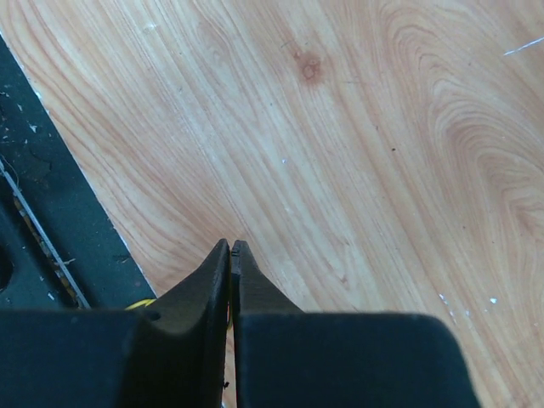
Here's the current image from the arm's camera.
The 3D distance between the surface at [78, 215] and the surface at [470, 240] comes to 19.5 cm.
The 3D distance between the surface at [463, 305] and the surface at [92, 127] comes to 19.6 cm.
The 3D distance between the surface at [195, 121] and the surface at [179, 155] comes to 1.7 cm.
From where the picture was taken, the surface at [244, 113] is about 16.8 cm away.
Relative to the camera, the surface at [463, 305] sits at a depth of 18.3 cm.
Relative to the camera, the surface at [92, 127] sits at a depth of 16.2 cm.
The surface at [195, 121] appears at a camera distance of 16.6 cm.
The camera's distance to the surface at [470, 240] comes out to 18.2 cm.
